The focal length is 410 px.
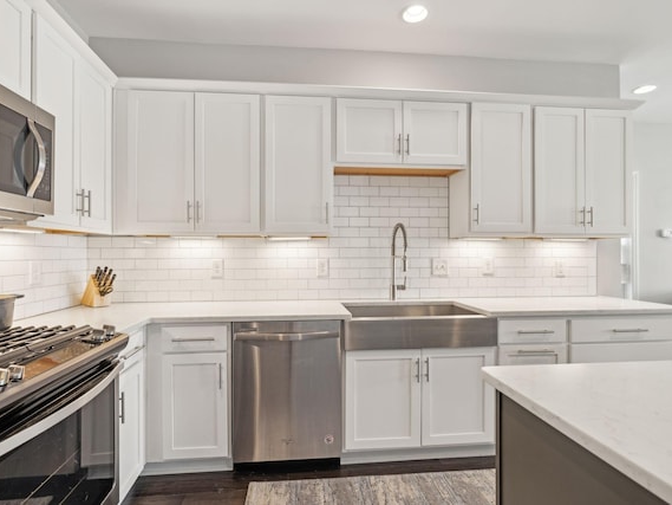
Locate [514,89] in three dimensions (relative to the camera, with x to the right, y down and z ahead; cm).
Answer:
(132, -120, 306)

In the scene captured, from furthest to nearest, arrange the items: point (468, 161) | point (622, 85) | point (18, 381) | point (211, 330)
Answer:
point (622, 85), point (468, 161), point (211, 330), point (18, 381)

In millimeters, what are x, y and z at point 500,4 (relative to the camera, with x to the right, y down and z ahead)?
(945, -1430, 2390)

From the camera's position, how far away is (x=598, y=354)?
253 centimetres

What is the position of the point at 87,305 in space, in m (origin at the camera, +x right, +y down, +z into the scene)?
(-1.53, 0.33, 2.50)

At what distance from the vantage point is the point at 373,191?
2.98 metres

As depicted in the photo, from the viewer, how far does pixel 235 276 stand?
2.83 m

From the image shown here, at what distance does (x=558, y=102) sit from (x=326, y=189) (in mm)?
1699

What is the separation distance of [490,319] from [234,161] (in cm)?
182

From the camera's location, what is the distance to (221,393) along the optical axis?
7.36 ft

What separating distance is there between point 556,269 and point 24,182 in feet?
10.8

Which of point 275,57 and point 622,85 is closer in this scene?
point 275,57

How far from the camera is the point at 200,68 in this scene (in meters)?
2.77

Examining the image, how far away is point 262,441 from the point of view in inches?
89.6

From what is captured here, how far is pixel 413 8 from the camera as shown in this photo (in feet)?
7.82

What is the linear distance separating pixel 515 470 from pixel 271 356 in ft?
4.67

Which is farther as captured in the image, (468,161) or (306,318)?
(468,161)

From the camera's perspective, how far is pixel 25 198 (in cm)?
140

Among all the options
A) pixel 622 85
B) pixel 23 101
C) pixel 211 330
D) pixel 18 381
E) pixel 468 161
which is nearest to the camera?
pixel 18 381

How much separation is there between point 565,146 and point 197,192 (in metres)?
2.47

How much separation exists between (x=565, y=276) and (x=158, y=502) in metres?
3.07

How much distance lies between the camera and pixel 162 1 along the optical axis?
7.55ft

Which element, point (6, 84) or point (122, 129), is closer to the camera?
point (6, 84)
